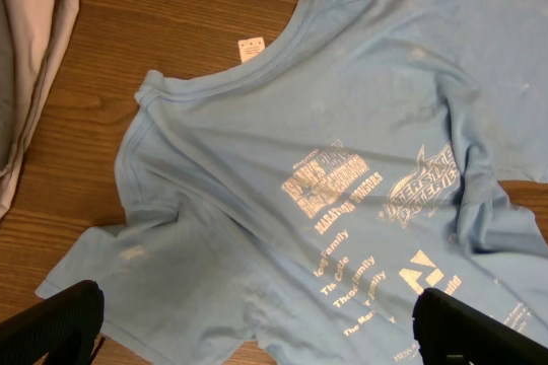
If I'm the end effector, what's the offset to the pale cloth at pixel x=42, y=19 from my fingertips? The pale cloth at pixel x=42, y=19 is 188 millimeters to the left, 75 millimeters up and 242 millimeters forward.
What side-to-side motion aligns the claw with the light blue t-shirt at pixel x=313, y=162? Close to 54 millimeters to the right.
Depth estimate for the light blue t-shirt at pixel x=313, y=162, please. About 344 millimeters.
